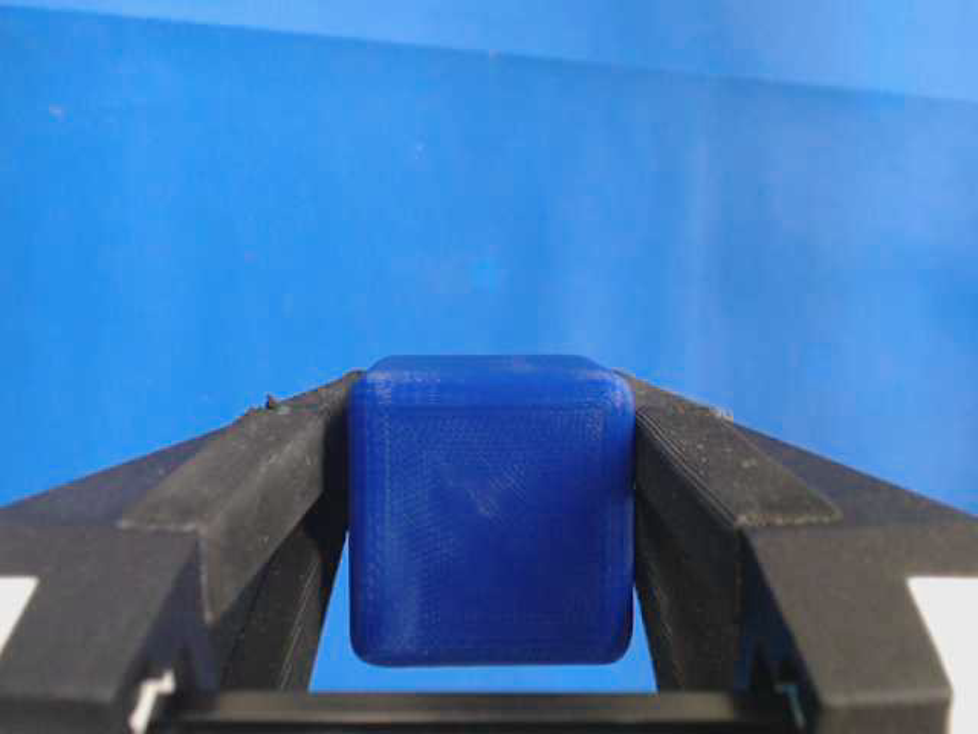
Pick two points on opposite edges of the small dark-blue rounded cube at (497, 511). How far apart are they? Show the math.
Actual size ≈ 3.7 cm
Endpoints: (350, 511), (633, 511)
Size in the image = 633 - 350 = 283 px
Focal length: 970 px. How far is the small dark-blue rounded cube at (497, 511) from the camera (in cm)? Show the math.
Depth = focal length · actual size / size in the image = 970 · 3.7 / 283 = 12.7 cm
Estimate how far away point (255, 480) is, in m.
0.11
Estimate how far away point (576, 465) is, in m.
0.13
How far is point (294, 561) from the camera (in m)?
0.13
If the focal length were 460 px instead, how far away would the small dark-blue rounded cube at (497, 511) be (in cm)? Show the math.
Depth = focal length · actual size / size in the image = 460 · 3.7 / 283 = 6.0 cm
